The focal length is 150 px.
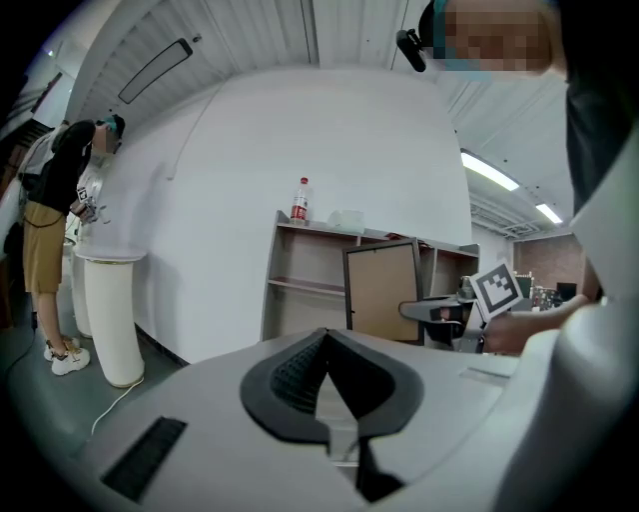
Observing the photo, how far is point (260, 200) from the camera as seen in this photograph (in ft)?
2.255

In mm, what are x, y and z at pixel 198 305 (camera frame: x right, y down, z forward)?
(-685, 281, 680)

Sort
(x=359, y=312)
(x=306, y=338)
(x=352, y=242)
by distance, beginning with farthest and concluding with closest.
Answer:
1. (x=352, y=242)
2. (x=359, y=312)
3. (x=306, y=338)

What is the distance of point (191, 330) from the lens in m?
0.676

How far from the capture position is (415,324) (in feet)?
0.756

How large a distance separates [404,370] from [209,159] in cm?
120.8

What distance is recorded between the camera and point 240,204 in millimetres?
694

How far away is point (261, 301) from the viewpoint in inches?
26.00

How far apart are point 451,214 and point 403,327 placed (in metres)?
0.739

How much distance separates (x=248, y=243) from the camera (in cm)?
68.0

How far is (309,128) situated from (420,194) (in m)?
0.699

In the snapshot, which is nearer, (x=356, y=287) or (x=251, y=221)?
(x=356, y=287)

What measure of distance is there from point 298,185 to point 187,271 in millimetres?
785

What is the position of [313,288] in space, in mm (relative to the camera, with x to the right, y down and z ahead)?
(-29, 117, 518)

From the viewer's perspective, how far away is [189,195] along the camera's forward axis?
0.725 m

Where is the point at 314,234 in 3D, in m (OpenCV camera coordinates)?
(-0.030, -0.086, 0.620)

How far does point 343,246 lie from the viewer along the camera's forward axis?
2.120 feet

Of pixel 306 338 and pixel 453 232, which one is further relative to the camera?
pixel 453 232

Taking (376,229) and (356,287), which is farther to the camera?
(376,229)

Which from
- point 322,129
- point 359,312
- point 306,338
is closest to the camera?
point 306,338

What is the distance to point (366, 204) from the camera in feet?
2.145

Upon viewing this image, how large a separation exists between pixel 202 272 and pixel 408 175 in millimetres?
1195

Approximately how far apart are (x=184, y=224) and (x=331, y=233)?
887mm
